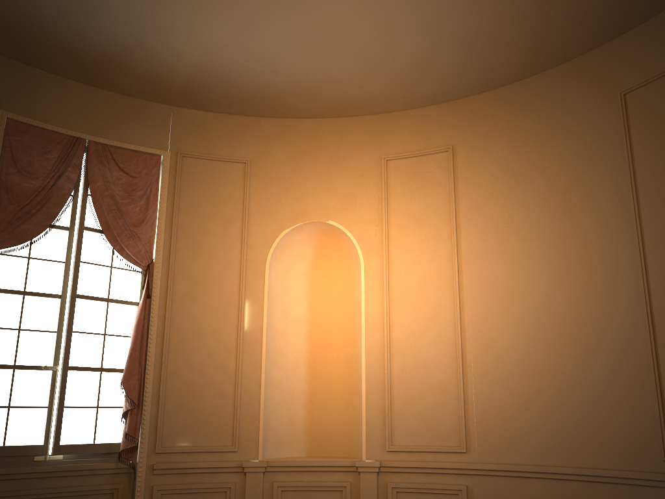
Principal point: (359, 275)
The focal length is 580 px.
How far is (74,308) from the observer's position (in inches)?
196

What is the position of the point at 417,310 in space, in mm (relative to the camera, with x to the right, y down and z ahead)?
(536, 314, 5304)

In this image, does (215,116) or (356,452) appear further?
(215,116)

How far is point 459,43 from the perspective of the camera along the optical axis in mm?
4768

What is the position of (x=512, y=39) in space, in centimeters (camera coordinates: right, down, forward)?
(125, -193, 472)

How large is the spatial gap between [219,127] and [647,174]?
3.94 m

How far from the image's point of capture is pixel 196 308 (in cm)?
534

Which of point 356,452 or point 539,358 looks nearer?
point 539,358

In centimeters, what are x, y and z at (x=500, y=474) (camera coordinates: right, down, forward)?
(115, 161, 468)

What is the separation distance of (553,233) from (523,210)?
36 centimetres

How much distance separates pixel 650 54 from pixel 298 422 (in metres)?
4.40

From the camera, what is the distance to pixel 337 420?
5.63 metres

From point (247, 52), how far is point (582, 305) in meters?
3.46

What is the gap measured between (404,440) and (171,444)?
6.69 ft

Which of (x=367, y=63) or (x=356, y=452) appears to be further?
(x=356, y=452)

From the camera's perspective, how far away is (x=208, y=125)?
578cm

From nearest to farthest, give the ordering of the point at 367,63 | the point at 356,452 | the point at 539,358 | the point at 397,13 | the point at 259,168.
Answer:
the point at 397,13
the point at 539,358
the point at 367,63
the point at 356,452
the point at 259,168

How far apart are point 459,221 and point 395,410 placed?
1817mm

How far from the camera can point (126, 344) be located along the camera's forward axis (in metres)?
5.26

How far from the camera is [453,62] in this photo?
16.5 ft

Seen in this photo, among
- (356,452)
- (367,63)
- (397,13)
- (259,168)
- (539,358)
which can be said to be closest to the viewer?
(397,13)

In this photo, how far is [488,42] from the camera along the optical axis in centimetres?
475

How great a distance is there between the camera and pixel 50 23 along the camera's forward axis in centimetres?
449
